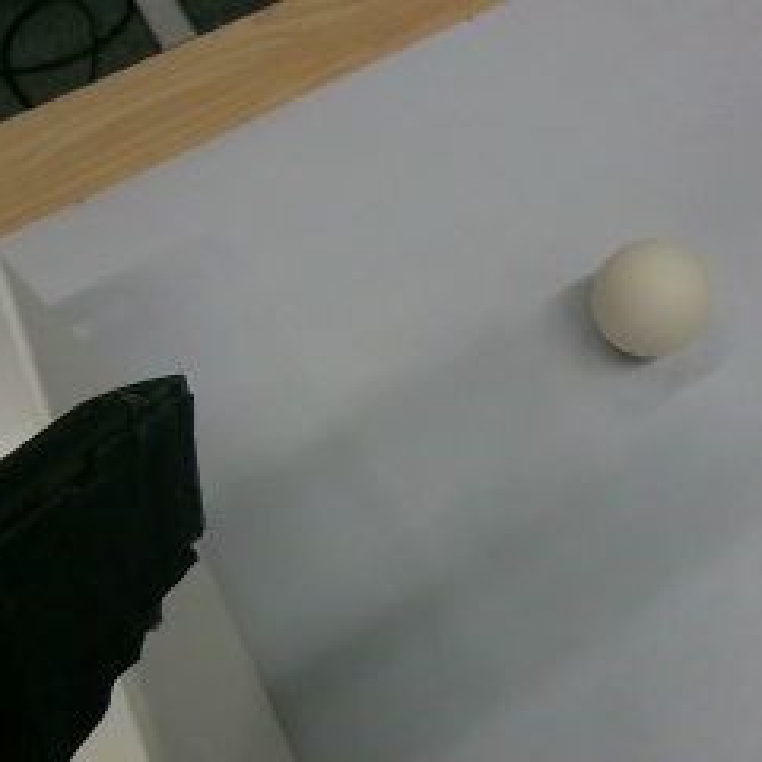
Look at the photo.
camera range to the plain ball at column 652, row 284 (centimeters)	22.1
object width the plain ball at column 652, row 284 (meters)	0.038
